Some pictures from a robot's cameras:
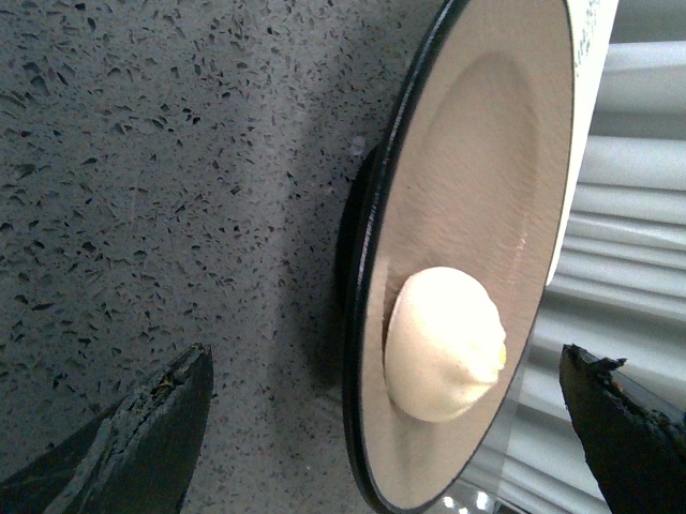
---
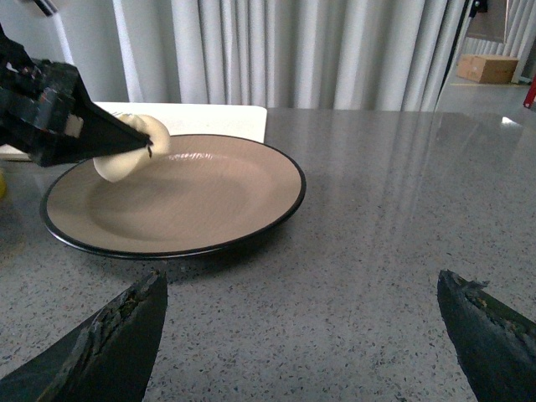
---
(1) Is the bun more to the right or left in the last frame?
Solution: left
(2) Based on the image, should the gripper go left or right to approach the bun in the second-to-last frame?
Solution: right
